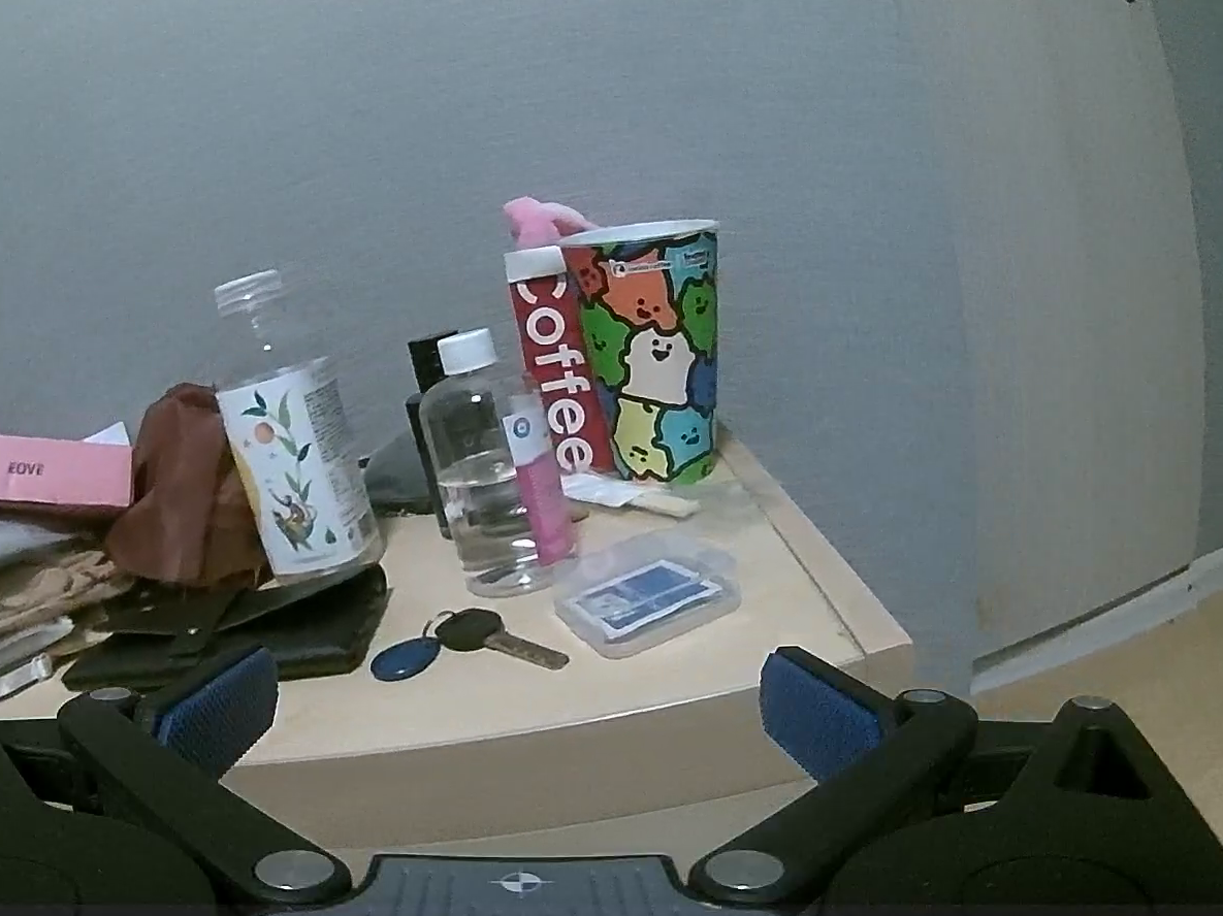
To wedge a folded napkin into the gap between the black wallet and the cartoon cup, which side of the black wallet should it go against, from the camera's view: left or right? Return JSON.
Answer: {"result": "right"}
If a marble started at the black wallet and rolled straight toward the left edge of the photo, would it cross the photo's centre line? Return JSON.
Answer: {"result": "no"}
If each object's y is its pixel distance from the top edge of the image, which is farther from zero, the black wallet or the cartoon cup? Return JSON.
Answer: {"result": "the black wallet"}
